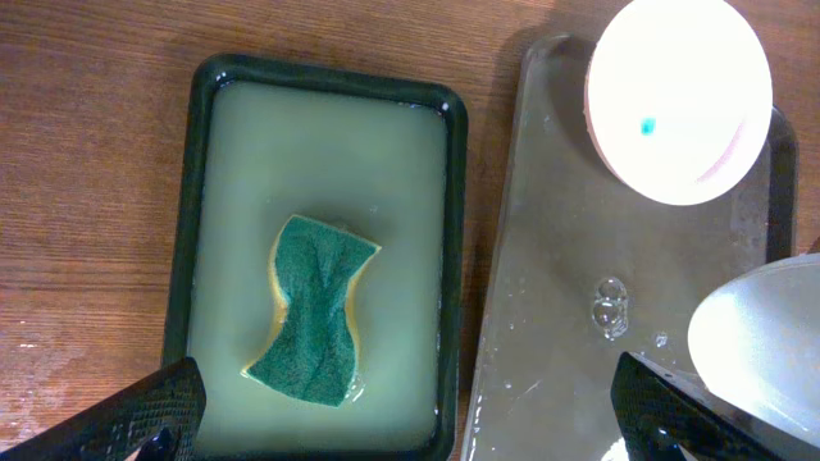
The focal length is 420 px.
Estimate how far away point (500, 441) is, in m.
0.326
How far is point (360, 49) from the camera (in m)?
0.336
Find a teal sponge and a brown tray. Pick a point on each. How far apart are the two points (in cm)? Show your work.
Teal sponge: pixel (314, 307), depth ≈ 27.7 cm
Brown tray: pixel (550, 256), depth ≈ 35.2 cm
Gap in the image plane ≈ 18.5 cm
Depth gap = 35.2 − 27.7 = 7.5 cm
Straight-line distance = √(gap in the image plane² + depth gap²) = √(18.5² + 7.5²) = 20.0 cm
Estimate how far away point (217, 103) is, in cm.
29.8
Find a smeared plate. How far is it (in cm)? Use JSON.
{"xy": [679, 95], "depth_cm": 38.2}
